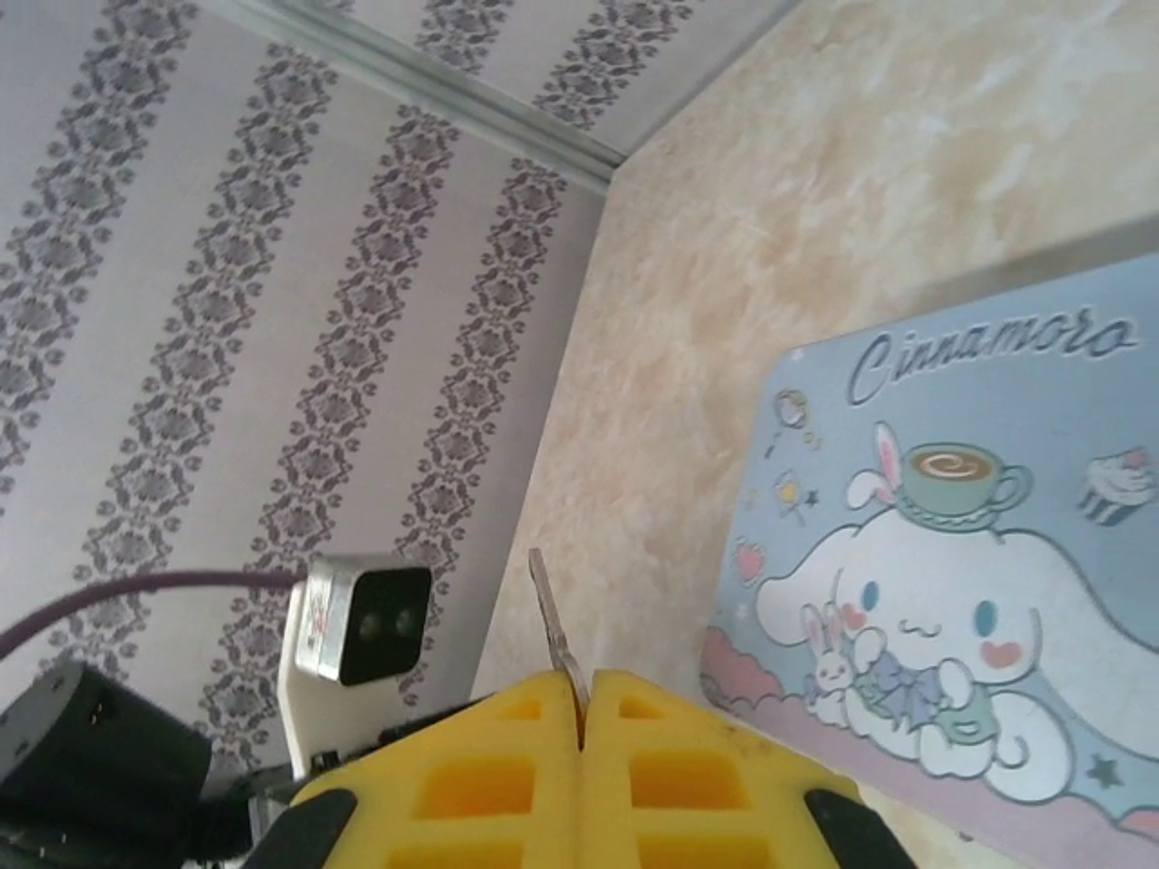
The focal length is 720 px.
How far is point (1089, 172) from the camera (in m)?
0.254
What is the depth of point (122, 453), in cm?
65.2
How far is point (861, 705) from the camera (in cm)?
18.5
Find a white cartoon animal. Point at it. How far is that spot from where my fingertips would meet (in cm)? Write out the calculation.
Where the fingertips would meet: pixel (584, 711), depth ≈ 9.3 cm
White cartoon animal: pixel (951, 614), depth ≈ 16.8 cm
Forward = object depth - fingertip depth = 16.8 - 9.3 = 7.5 cm
Right of the fingertips ≈ 8.8 cm
Down from the fingertips ≈ 0.6 cm
Distance = √(forward² + right² + down²) = √(7.5² + 8.8² + 0.6²) = 11.6 cm
